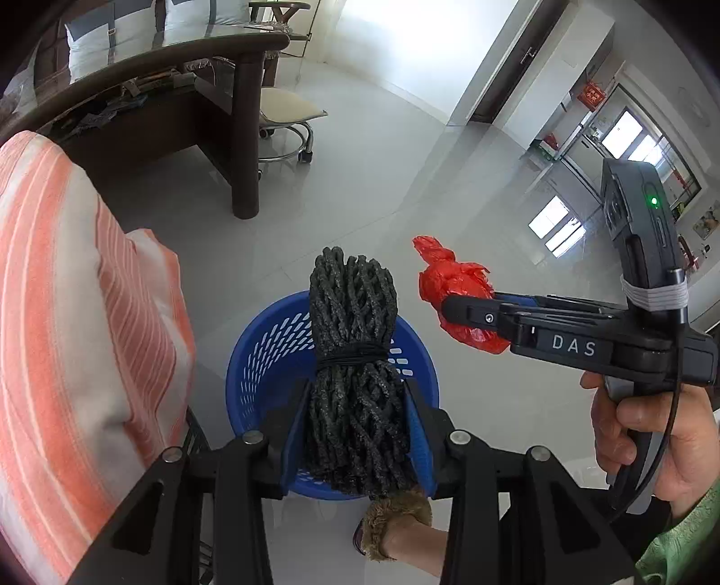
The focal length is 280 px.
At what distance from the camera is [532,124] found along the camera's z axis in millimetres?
1923

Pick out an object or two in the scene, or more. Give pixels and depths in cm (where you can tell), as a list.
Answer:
- orange striped cloth (68, 315)
- wheeled stool (288, 117): 60.5 cm
- blue plastic basket (261, 356)
- red bag (450, 284): 17.9 cm
- dark desk (245, 135): 46.6 cm

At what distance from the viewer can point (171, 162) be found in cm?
68.3

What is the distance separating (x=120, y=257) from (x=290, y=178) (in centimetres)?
79.3

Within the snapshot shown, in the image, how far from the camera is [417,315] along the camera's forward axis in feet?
2.27

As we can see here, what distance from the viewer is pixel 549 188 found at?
1.76 m

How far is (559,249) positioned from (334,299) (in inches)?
64.25

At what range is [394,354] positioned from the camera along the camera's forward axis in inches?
15.27

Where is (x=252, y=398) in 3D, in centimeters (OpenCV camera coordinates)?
(-14.0, 12.1, 34.6)

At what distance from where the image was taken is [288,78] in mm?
1336

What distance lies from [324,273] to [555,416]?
952mm

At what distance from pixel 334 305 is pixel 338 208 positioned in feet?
2.42

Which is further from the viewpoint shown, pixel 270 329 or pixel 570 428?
pixel 570 428

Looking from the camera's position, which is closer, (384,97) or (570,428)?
(570,428)

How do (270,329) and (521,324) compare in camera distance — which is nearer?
(521,324)

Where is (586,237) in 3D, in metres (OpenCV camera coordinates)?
(1.887, -0.591, 1.594)

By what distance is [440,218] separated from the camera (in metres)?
0.92

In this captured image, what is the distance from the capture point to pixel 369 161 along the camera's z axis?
0.98m
